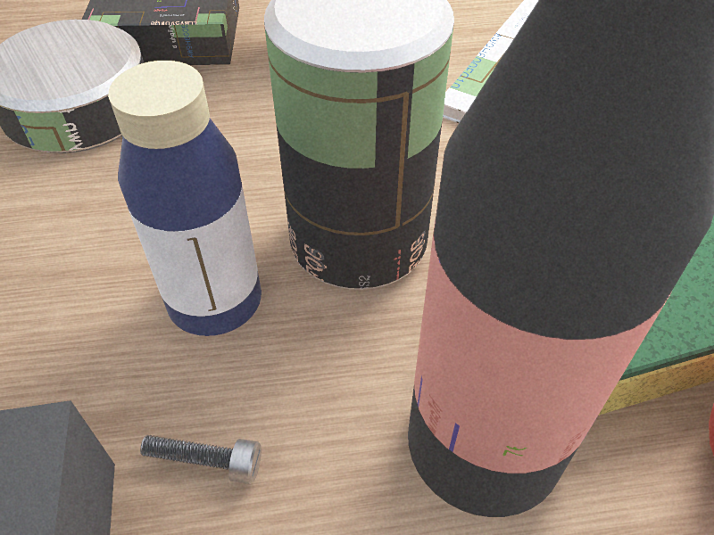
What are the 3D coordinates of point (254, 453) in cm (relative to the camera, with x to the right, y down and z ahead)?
(-3.7, 6.7, 23.9)

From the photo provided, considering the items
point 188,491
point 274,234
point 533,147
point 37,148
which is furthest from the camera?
point 37,148

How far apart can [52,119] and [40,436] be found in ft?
0.646

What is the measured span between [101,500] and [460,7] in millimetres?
384

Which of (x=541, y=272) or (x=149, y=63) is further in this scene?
(x=149, y=63)

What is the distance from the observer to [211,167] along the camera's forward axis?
22.8 cm

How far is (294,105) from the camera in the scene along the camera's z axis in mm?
232

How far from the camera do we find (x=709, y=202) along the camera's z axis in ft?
0.442

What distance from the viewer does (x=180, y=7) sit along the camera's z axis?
15.97 inches

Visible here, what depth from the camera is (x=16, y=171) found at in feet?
1.163

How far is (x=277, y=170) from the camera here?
0.355 metres

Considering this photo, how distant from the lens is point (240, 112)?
0.386 metres

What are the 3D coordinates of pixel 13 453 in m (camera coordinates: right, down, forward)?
(-0.104, 0.056, 0.201)

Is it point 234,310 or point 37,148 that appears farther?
point 37,148

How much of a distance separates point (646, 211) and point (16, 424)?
0.190 metres

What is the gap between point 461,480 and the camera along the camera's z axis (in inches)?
8.72

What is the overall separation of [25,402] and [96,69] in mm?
181
